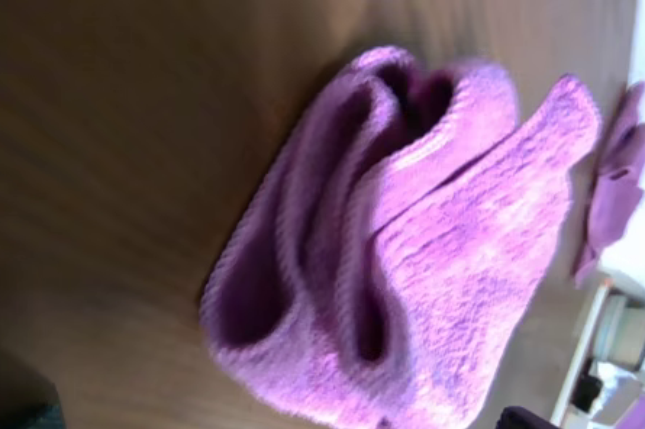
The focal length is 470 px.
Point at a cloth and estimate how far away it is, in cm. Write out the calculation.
Position in the image: (631, 139)
Edge pixels: (605, 248), (640, 82)
Apparent span = √((640 - 605)² + (248 - 82)²) = 170 px
Physical span ≈ 21.0 cm
Distance from the camera = focal length · physical span / apparent span = 470 · 21.0 / 170 = 58.1 cm
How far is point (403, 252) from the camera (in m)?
0.143
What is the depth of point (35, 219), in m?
0.083
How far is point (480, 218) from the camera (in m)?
0.156
